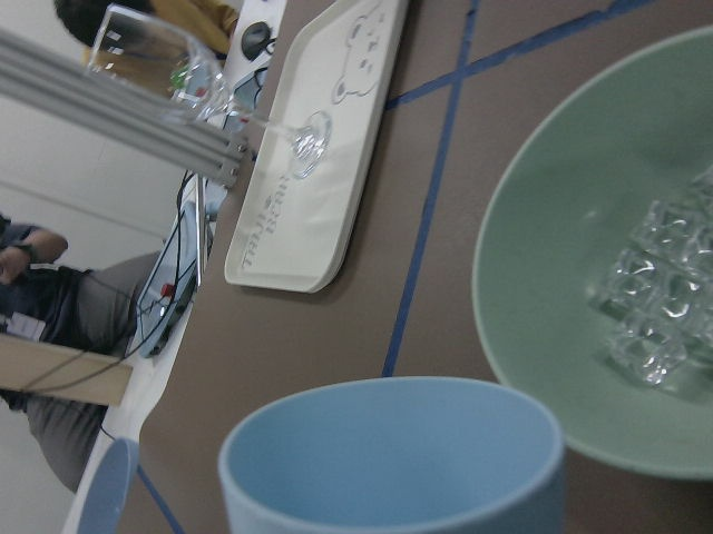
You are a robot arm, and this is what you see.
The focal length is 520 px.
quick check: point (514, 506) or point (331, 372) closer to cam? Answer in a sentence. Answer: Point (514, 506) is nearer the lens.
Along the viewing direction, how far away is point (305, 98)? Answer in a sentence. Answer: That's 57.2 cm.
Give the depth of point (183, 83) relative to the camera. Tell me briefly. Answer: 42.1 cm from the camera.
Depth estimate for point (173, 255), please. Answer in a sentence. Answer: Point (173, 255) sits about 103.4 cm away.
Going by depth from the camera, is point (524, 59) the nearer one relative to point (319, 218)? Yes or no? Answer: yes
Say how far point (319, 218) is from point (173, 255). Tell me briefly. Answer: Best guess: 67.2 cm.
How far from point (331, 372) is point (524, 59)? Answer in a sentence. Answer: It's about 23.8 cm.
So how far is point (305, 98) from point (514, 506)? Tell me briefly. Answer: approx 53.2 cm
